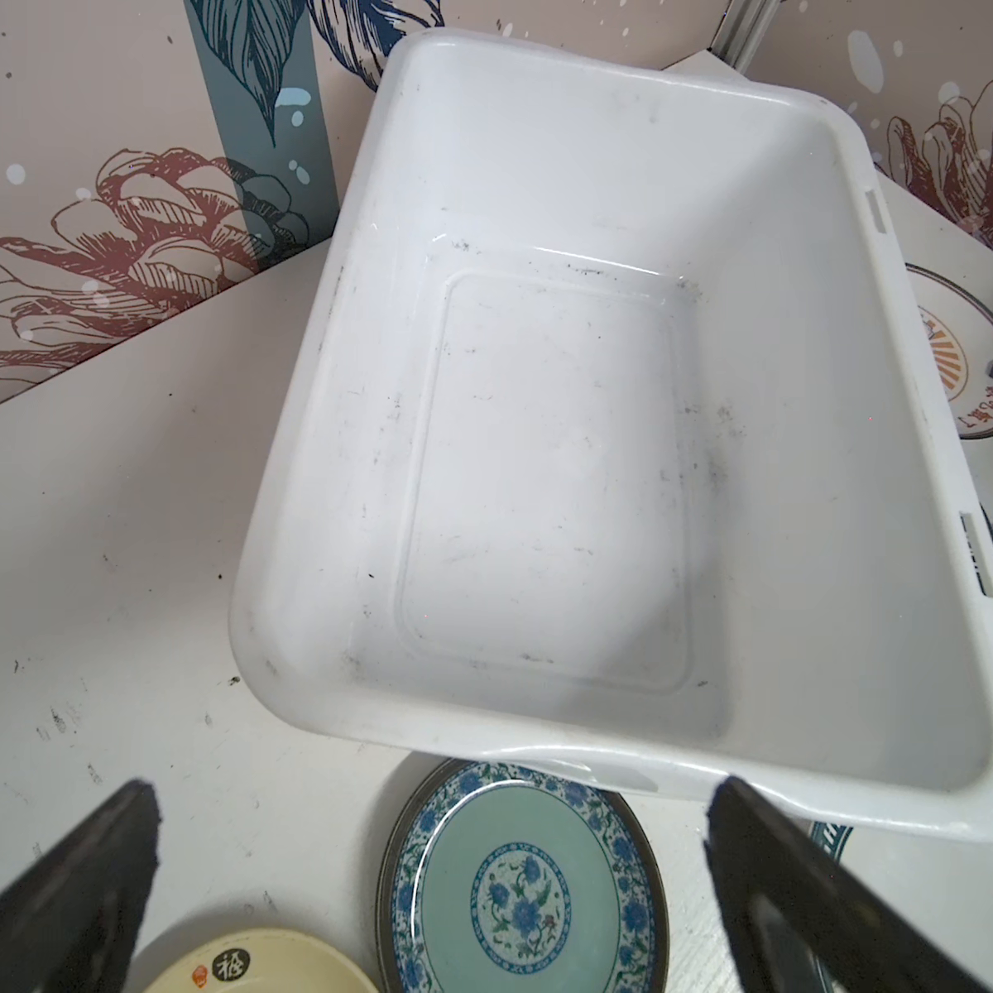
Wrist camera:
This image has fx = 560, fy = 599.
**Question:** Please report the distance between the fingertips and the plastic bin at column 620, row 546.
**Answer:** 322 millimeters

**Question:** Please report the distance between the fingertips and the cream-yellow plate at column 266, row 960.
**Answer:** 261 millimeters

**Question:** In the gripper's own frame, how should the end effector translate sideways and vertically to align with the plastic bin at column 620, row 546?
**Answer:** 135 millimeters right and 122 millimeters down

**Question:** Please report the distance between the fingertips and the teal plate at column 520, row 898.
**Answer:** 263 millimeters

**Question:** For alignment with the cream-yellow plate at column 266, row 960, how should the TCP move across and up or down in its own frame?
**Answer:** 79 millimeters left and 232 millimeters down

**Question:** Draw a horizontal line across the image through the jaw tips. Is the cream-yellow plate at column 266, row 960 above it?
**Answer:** no

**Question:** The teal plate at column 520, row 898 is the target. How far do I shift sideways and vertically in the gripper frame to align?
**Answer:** 50 millimeters right and 232 millimeters down

